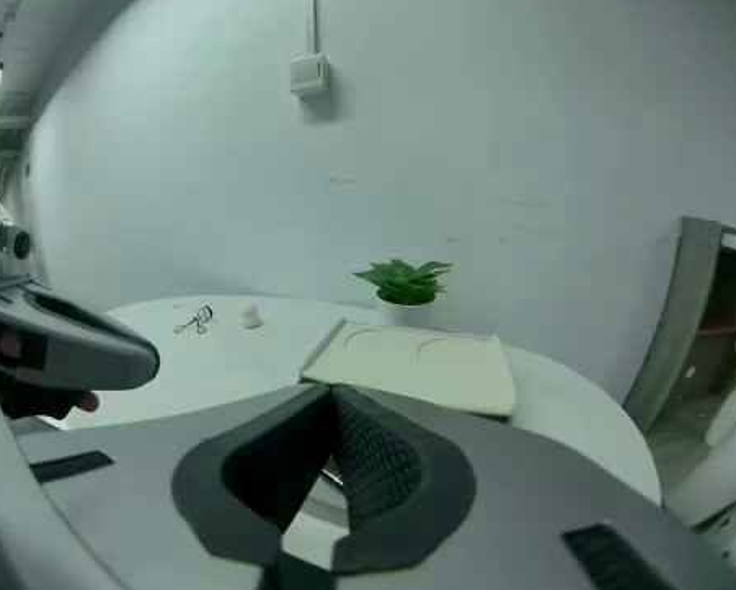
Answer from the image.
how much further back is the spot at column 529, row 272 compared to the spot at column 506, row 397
28.6 centimeters
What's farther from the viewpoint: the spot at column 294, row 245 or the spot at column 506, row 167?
the spot at column 294, row 245
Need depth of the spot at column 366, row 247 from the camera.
58.6 centimeters
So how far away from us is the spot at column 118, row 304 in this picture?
94.0 centimeters
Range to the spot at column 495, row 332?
59.6 centimeters
